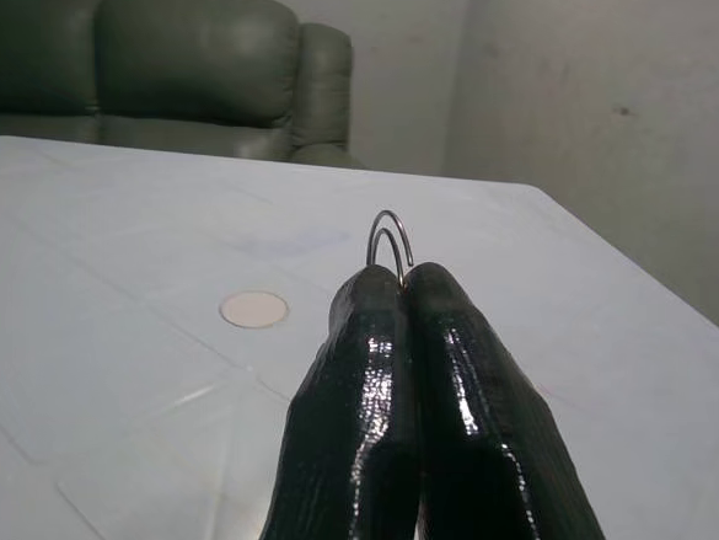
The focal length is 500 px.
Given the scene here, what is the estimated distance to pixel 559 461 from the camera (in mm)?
62

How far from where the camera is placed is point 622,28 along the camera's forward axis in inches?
31.05

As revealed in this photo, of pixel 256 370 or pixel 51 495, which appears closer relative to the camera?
pixel 51 495

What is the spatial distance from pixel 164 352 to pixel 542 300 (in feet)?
0.972

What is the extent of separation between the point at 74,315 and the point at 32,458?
0.404 ft

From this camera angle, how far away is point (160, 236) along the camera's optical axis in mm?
448

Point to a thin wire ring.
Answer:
[392,215]

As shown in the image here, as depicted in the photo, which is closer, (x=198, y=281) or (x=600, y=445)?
(x=600, y=445)

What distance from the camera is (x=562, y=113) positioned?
909mm

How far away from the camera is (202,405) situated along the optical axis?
26.6cm

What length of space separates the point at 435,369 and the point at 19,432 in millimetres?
251

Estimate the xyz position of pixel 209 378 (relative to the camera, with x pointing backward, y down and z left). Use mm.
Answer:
(-287, 62, 86)

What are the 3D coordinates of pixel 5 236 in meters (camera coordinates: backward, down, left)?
(-0.414, -0.028, 0.296)

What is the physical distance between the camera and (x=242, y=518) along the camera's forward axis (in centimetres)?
20.9

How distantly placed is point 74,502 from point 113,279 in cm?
19.9

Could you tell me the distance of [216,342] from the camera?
0.319 meters

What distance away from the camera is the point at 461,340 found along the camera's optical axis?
0.069 metres

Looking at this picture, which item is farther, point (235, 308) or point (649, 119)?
point (649, 119)
